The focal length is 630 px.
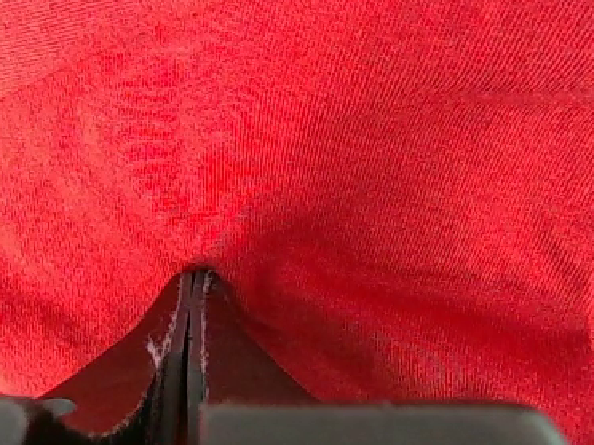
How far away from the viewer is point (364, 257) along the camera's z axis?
13.8 cm

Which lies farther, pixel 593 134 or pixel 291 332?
pixel 291 332

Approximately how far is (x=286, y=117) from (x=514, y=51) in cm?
4.0

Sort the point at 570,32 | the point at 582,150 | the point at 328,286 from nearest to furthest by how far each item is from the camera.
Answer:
the point at 570,32 < the point at 582,150 < the point at 328,286

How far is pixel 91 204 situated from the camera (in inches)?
5.26

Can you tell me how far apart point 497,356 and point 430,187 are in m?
0.040

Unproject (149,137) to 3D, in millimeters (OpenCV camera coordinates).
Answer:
(-30, -17, 124)

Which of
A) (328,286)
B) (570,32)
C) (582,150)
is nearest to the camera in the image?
(570,32)

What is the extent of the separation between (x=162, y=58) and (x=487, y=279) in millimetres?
78

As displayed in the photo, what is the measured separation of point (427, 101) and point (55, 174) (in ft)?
0.255

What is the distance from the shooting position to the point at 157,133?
123 mm

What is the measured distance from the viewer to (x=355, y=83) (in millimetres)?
113

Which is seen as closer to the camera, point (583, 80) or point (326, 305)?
point (583, 80)

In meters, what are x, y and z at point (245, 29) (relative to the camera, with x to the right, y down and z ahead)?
(-0.009, -0.034, 0.111)

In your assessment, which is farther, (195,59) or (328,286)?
(328,286)

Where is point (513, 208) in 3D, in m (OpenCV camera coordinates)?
(0.041, -0.003, 0.125)

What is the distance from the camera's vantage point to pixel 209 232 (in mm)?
135

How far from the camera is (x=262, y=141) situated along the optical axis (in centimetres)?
12.1

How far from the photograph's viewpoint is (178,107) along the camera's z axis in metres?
0.120

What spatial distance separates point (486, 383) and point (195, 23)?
9.4 cm

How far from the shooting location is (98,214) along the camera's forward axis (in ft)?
0.442

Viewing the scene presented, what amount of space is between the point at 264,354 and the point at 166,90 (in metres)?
0.055

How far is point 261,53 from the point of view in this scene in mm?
112
